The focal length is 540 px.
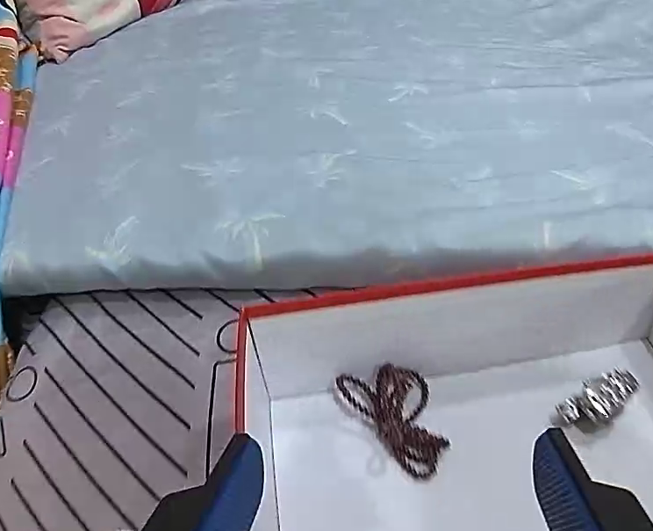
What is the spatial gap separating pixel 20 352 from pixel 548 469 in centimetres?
33.0

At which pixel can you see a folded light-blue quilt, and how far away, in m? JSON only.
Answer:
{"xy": [439, 146], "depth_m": 0.390}

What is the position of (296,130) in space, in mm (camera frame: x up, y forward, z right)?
(106, 417, -25)

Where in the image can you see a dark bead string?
(392, 420)

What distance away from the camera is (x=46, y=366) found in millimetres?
295

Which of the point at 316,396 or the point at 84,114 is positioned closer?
the point at 316,396

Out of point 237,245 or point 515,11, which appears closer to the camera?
point 237,245

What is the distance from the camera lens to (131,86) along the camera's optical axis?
0.530 meters

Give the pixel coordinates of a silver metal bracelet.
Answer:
[594, 400]

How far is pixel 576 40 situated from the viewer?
2.042ft

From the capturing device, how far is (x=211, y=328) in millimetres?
310

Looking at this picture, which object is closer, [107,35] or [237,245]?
[237,245]

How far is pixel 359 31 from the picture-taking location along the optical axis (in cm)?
63.3

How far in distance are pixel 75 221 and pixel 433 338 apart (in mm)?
251

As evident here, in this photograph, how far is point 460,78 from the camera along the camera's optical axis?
1.627 ft

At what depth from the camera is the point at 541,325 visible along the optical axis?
258 mm

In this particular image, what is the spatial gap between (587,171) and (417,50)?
290 mm

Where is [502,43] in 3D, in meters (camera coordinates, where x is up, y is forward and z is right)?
(0.274, 0.594, 0.207)

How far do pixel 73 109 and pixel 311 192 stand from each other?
324mm

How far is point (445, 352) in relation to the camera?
0.261 meters
